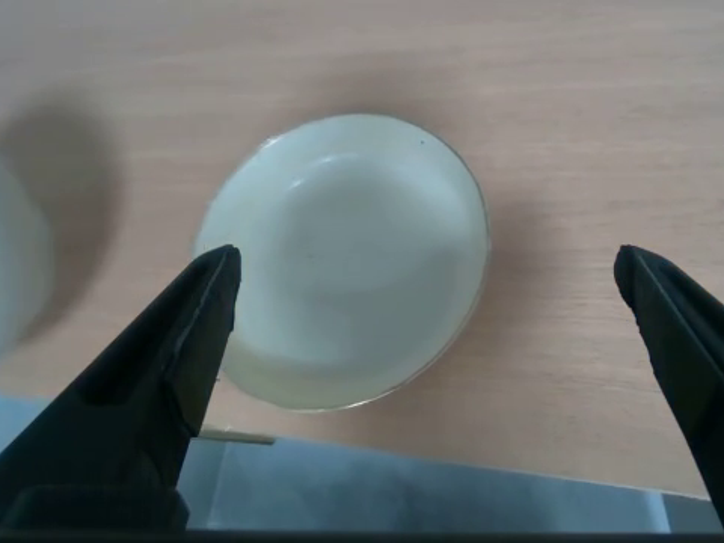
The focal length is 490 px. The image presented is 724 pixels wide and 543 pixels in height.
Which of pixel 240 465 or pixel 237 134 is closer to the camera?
pixel 240 465

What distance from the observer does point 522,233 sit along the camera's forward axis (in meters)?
0.22

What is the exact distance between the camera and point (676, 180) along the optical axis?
0.21 m

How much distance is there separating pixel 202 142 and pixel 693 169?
256mm

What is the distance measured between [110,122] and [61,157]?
37mm

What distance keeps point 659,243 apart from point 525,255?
56 millimetres

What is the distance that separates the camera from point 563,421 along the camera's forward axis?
0.618 feet

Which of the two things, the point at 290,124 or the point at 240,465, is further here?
the point at 290,124

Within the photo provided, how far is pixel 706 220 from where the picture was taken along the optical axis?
0.20 metres

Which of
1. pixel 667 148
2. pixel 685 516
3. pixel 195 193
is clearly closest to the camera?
pixel 685 516

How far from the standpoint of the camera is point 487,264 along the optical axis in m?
0.22

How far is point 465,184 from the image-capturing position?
226 millimetres

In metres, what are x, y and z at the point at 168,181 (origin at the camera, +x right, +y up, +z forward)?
(-0.110, 0.051, 0.293)

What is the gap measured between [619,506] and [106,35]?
420mm

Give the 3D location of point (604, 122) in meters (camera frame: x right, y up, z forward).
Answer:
(0.117, 0.072, 0.234)

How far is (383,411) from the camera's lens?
0.21 metres

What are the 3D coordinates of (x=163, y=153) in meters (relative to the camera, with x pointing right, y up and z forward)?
(-0.116, 0.070, 0.304)

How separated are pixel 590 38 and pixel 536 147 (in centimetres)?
7.4

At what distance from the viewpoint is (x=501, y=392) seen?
0.652ft

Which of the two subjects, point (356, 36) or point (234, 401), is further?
point (356, 36)

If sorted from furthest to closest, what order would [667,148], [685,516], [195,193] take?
[195,193]
[667,148]
[685,516]

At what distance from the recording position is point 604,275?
205 mm

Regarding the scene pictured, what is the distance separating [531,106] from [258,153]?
0.14 metres
